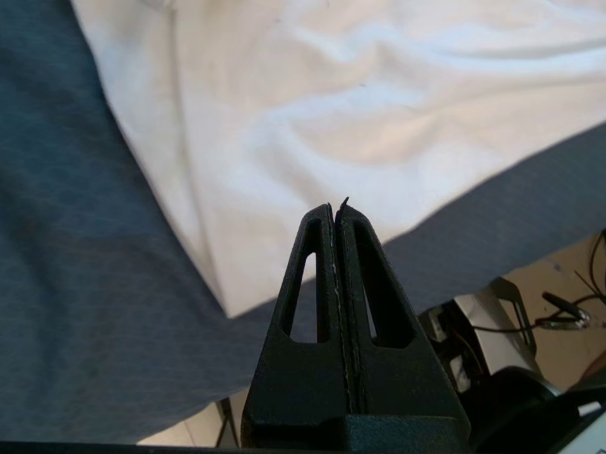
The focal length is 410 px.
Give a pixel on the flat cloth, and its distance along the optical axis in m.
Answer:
(334, 107), 0.182 m

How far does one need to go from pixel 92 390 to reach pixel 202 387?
0.048 metres

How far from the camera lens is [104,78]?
15.3 centimetres

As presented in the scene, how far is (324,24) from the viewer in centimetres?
18.0

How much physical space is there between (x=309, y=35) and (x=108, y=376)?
16.8 cm

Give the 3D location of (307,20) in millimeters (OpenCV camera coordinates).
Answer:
(2, -88, 176)

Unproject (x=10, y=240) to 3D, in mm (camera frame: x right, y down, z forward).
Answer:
(-106, 5, 146)

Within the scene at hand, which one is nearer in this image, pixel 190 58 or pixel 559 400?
pixel 190 58

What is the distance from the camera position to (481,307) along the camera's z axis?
67.1cm

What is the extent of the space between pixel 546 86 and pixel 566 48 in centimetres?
2.2

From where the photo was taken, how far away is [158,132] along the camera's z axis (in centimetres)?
16.0

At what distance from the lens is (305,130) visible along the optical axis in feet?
0.581

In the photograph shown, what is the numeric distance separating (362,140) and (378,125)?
1.1 centimetres

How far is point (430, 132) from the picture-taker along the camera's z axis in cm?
20.2

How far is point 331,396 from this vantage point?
0.236ft

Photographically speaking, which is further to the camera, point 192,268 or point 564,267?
point 564,267

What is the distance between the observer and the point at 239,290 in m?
0.175

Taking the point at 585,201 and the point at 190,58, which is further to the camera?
the point at 585,201
